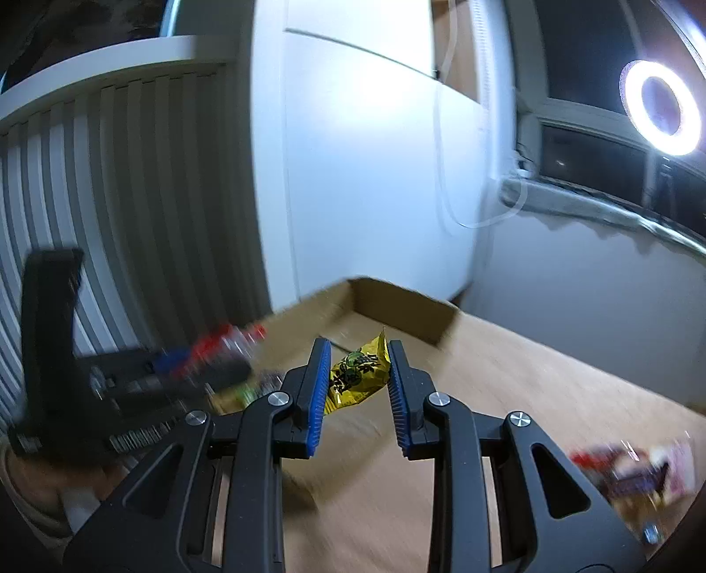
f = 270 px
The box at (406, 316) has a depth from the camera of 13.6 inches.
Between the yellow candy wrapper at (358, 375) and the surface at (204, 128), the one that comes first in depth is the yellow candy wrapper at (358, 375).
The distance separating the yellow candy wrapper at (358, 375) and the box at (406, 316) is roughly 9.6 inches.
From the lens, the surface at (573, 298) is about 22.2 inches away.
Comparing the surface at (299, 177) and the surface at (536, 225), the more distant object is the surface at (536, 225).
A string stretched from the surface at (356, 296) to the surface at (204, 276) would measure 8.9 inches.
Of the surface at (204, 276) and the surface at (311, 109), the one sitting further away is the surface at (204, 276).
